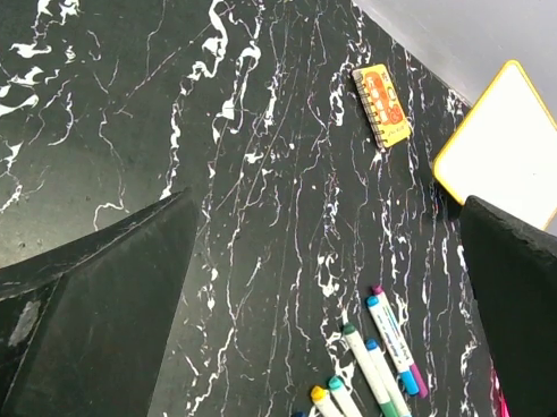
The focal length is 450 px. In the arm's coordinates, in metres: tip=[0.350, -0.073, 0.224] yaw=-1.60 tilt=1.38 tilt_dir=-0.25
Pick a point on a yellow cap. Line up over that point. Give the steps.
Yellow cap: pixel (318, 393)
Where the gripper would land: (75, 263)
Error right in the picture ≈ 0.219 m
Error up in the picture ≈ -0.088 m
Picture right, in the arm's axes = (cos(yaw), sin(yaw)) = (cos(-1.60), sin(-1.60)) = (-0.029, -1.000)
Picture up, in the arm's axes = (-sin(yaw), cos(yaw)) = (1.000, -0.029)
Move = error right · picture right + error up · picture up = 0.219 · (-0.029, -1.000) + (-0.088) · (1.000, -0.029) = (-0.094, -0.216) m
Target = tip + move = (0.350, -0.073) + (-0.094, -0.216) = (0.256, -0.289) m
Length of the move = √((-0.094)² + (-0.216)²) = 0.236 m
Lined up before moving (within 0.02 m)? 0.236 ≥ 0.02, so no
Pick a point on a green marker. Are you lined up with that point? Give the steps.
Green marker: pixel (353, 338)
Where the gripper would land: (75, 263)
Error right in the picture ≈ 0.266 m
Error up in the picture ≈ -0.041 m
Picture right, in the arm's axes = (cos(yaw), sin(yaw)) = (cos(-1.60), sin(-1.60)) = (-0.029, -1.000)
Picture up, in the arm's axes = (-sin(yaw), cos(yaw)) = (1.000, -0.029)
Move = error right · picture right + error up · picture up = 0.266 · (-0.029, -1.000) + (-0.041) · (1.000, -0.029) = (-0.049, -0.265) m
Target = tip + move = (0.350, -0.073) + (-0.049, -0.265) = (0.301, -0.338) m
Length of the move = √((-0.049)² + (-0.265)²) = 0.269 m
Lined up (within 0.02 m)? 0.269 ≥ 0.02, so no
